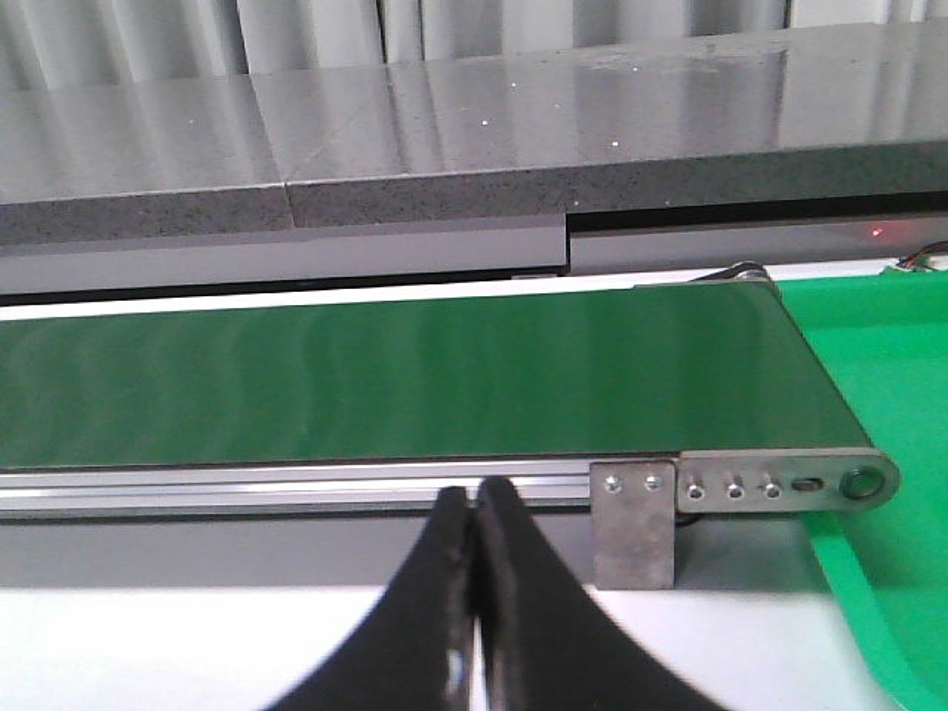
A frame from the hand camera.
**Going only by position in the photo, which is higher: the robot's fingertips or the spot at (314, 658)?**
In the photo, the robot's fingertips appear higher than the spot at (314, 658).

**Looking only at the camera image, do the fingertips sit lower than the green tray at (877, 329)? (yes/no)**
Yes.

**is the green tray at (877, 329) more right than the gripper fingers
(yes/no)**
yes

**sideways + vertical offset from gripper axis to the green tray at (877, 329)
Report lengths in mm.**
Move the gripper 258 mm right and 86 mm down.

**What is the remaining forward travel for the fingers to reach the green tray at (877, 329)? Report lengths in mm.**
About 336 mm, forward only.

